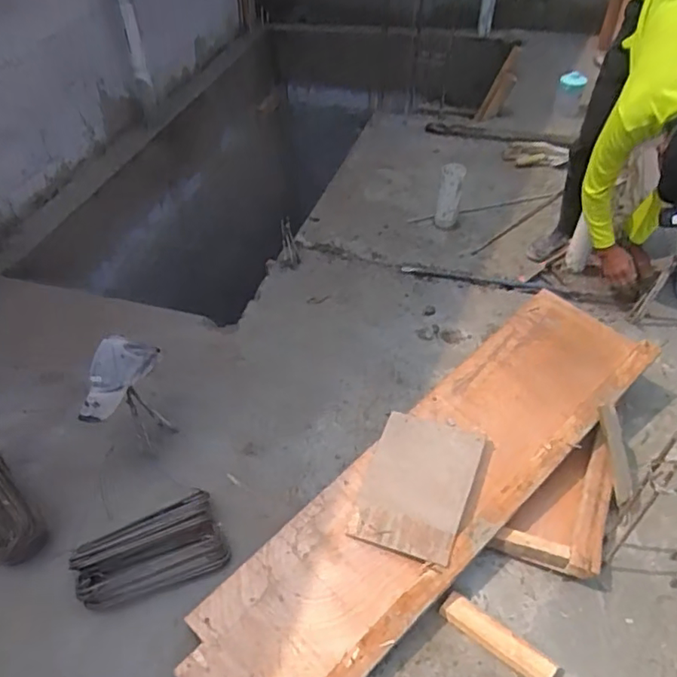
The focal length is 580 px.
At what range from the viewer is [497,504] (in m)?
1.51

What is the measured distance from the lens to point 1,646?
137.4 centimetres

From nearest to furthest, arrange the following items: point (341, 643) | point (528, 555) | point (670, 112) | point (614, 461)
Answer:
point (341, 643), point (528, 555), point (614, 461), point (670, 112)

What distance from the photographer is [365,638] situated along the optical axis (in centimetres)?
127.5

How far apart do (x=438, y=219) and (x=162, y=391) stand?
1527 millimetres

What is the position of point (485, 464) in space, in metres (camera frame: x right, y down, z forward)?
(0.399, 0.356, 1.601)

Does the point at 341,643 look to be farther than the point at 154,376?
No

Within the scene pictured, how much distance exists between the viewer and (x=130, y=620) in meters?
1.38

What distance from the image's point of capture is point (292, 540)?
1.47 meters

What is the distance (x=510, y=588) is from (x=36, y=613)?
125.1 centimetres

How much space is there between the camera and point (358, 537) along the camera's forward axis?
4.823ft

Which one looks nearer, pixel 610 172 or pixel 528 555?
pixel 528 555

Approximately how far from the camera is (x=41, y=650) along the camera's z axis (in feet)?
4.45

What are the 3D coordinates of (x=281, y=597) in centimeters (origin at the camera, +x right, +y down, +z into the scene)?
(-14.1, 64.9, 137.3)

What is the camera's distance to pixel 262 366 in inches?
83.11

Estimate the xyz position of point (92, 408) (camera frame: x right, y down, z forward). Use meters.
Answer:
(-0.694, 0.202, 1.587)

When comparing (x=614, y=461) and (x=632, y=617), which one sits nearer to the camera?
(x=632, y=617)

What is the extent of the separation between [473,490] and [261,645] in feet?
2.20

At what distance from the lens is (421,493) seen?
59.73 inches

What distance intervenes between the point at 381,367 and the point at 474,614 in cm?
95.3

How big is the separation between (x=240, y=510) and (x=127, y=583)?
0.38 metres

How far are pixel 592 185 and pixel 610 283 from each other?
460 mm

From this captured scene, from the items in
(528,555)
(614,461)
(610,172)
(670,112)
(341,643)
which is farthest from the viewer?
(610,172)
